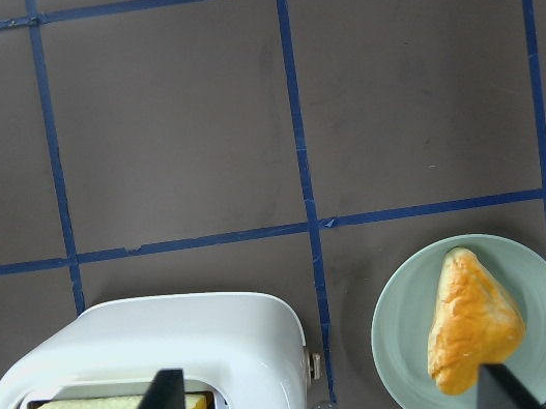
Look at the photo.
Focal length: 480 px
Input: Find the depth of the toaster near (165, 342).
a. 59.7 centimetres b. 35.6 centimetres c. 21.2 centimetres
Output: b.
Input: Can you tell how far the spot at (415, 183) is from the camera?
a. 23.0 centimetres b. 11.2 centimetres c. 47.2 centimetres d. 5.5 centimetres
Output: c.
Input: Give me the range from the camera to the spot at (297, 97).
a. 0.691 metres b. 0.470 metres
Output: b.
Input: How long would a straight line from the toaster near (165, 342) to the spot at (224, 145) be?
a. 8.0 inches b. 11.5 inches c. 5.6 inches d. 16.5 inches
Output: a.
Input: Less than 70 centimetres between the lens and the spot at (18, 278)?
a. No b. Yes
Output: b.
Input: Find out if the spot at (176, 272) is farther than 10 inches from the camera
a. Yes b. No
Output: a.
